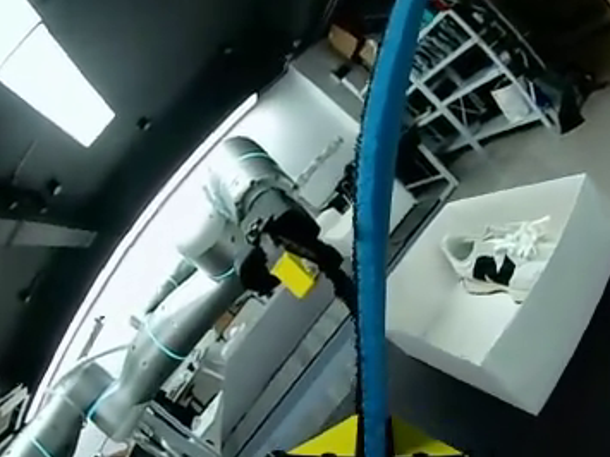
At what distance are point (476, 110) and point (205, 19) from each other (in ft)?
10.925

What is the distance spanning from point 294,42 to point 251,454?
197.04 inches

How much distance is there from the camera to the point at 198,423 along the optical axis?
2.463 m

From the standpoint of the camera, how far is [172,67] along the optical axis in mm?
3883

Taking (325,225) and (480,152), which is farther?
(480,152)

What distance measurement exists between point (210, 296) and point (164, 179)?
4306 mm

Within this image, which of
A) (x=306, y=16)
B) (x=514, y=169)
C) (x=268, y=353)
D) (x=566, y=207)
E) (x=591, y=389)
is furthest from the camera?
(x=306, y=16)

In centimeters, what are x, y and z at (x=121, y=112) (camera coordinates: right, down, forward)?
(-216.8, -139.0, 366.7)

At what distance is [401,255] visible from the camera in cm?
119.4

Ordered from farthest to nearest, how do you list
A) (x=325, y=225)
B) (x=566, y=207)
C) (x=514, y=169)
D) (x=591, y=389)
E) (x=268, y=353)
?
(x=514, y=169) → (x=325, y=225) → (x=268, y=353) → (x=566, y=207) → (x=591, y=389)

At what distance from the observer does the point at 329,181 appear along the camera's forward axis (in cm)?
443.6

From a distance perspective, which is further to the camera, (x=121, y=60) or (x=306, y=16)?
(x=306, y=16)

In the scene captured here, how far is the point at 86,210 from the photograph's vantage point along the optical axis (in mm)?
4318

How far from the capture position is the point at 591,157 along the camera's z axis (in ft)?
5.890

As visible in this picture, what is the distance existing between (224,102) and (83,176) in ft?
6.705

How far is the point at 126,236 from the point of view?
4.360 metres

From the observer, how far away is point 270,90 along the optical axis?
479.7cm

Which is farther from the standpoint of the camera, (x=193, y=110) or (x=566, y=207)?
(x=193, y=110)

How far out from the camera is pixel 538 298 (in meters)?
0.333

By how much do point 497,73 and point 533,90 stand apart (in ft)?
1.265

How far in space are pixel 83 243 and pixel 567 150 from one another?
5.303m

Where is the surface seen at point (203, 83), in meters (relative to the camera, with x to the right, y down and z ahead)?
(-1.446, -2.003, 4.566)

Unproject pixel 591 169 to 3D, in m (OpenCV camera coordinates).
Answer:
(1.750, -0.458, 1.725)
